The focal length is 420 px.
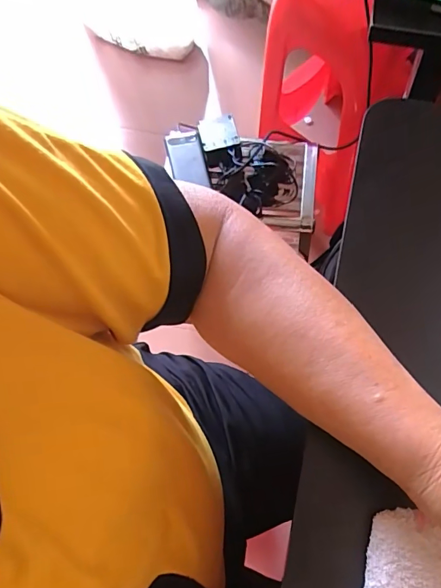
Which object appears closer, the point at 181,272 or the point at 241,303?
the point at 241,303

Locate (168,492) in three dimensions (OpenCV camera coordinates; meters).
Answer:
(-0.034, 0.139, 0.269)

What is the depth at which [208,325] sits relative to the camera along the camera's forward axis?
11.46 inches

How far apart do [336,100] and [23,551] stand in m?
1.512

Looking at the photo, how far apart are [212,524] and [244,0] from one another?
1754 millimetres

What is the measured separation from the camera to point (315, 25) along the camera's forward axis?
884 mm

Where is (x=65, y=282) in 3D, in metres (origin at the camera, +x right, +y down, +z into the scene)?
(-0.069, 0.000, 0.217)

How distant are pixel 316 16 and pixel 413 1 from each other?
48.7cm

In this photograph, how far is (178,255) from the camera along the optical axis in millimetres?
301

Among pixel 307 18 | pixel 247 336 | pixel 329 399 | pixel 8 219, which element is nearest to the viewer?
pixel 8 219

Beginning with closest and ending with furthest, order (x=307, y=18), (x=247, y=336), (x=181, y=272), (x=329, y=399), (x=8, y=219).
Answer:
(x=8, y=219) < (x=329, y=399) < (x=247, y=336) < (x=181, y=272) < (x=307, y=18)

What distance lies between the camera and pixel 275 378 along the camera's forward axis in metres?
0.252

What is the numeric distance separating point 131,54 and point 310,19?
898 mm

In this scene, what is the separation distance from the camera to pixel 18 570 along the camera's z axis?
0.173 m

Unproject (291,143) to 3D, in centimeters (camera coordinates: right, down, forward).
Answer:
(16.8, -29.9, 97.3)

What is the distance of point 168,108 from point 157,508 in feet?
5.586

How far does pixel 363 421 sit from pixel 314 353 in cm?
4.8

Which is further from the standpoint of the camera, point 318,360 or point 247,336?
point 247,336

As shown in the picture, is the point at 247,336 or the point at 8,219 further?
the point at 247,336

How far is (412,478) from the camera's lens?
188mm

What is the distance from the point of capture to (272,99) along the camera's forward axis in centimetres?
110.5

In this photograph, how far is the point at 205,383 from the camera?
46.8 cm

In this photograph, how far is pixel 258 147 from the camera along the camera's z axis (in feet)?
2.883
